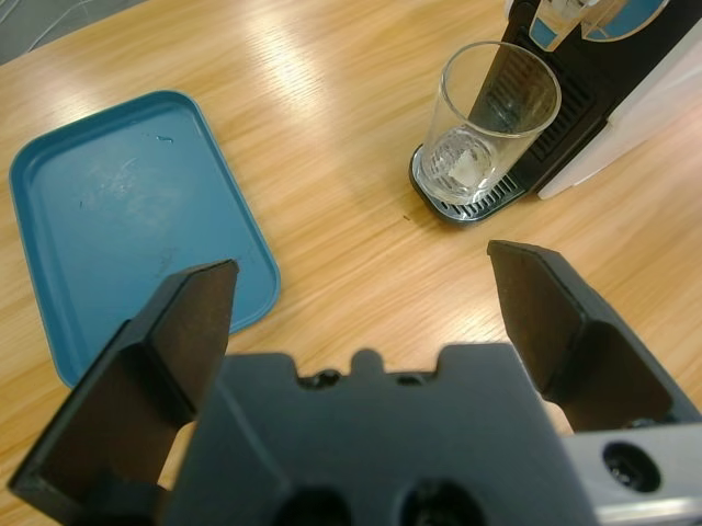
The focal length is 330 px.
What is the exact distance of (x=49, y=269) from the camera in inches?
10.12

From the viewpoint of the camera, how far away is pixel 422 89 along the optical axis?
0.33 meters

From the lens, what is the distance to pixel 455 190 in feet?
0.81

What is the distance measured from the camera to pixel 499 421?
1.85 inches

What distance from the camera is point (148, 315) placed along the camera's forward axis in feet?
0.26

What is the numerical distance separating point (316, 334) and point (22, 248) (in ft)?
0.80

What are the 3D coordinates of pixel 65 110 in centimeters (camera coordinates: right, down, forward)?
(-27.9, -16.6, 30.2)

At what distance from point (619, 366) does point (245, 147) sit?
0.32 m

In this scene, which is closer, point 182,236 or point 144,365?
point 144,365

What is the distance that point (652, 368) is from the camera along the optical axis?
0.202ft

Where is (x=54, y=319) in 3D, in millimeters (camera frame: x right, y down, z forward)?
(-231, 27, 244)

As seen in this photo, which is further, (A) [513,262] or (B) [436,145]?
(B) [436,145]

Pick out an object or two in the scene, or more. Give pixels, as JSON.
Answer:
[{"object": "glass", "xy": [490, 119]}]

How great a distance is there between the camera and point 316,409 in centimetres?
5.0

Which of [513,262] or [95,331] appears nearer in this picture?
[513,262]

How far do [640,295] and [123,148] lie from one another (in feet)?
1.55

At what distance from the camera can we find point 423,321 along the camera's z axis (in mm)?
264
